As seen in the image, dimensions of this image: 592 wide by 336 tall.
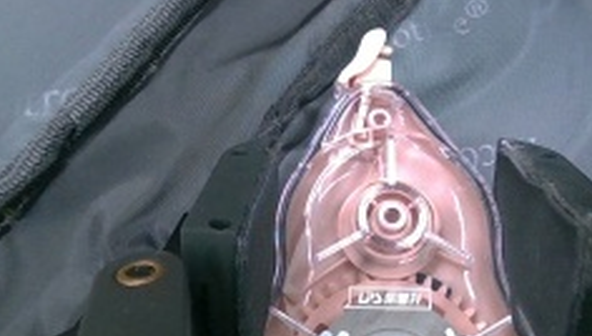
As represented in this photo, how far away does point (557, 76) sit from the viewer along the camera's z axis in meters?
0.142

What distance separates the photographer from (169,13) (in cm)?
11.8

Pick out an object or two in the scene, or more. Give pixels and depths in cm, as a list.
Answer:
- correction tape dispenser (392, 279): 8.7 cm

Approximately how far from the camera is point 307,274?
0.090 metres

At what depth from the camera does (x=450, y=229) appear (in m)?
0.093

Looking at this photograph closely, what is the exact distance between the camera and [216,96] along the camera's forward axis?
0.445 ft

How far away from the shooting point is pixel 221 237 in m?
0.072

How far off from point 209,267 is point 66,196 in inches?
2.33

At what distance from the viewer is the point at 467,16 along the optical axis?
0.153m

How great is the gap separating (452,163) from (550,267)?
0.091 ft

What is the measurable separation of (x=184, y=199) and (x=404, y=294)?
67 mm

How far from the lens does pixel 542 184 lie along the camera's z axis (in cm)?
8.2

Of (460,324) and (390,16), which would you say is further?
(390,16)

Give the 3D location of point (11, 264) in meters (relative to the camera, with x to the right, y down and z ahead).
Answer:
(-0.057, 0.019, 0.115)

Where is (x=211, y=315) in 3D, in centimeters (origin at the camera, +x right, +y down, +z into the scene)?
(-1.1, 2.0, 7.5)

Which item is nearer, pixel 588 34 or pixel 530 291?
pixel 530 291

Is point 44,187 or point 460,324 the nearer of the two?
point 460,324

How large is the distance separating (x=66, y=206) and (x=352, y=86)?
6.5 centimetres
